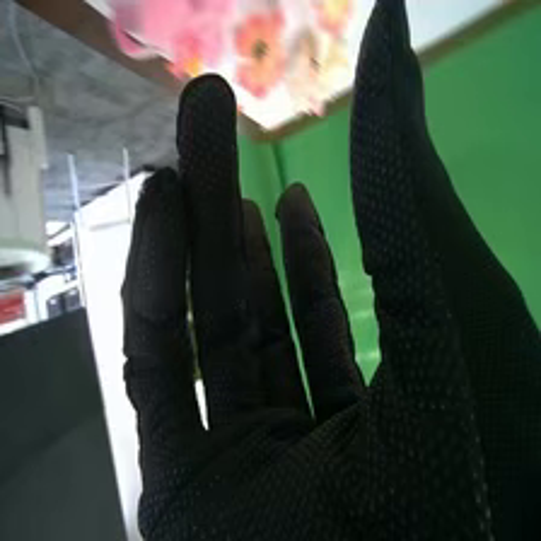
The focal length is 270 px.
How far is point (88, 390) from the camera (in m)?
0.66
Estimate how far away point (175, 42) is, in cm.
18.1
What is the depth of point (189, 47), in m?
0.19
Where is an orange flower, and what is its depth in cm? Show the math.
Pixel: (259, 68)
Opposite edges: (240, 53), (283, 53)
Apparent size = 283 - 240 = 43 px
Real size ≈ 3.6 cm
Depth = focal length * real size / apparent size = 270 * 3.6 / 43 = 22.6 cm
